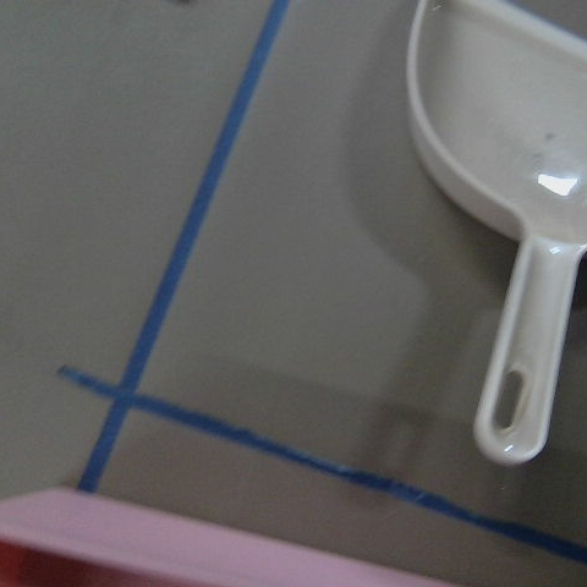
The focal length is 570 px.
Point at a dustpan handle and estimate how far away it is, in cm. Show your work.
Pixel: (532, 327)
Endpoints: (494, 345), (559, 358)
Span in pixels = √((559 - 494)² + (358 - 345)²) = 66 px
Real span ≈ 3.6 cm
Distance from the camera = focal length · real span / span in pixels = 570 · 3.6 / 66 = 31.1 cm
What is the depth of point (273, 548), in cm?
31.7
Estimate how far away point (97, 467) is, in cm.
32.1
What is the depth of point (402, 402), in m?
0.344
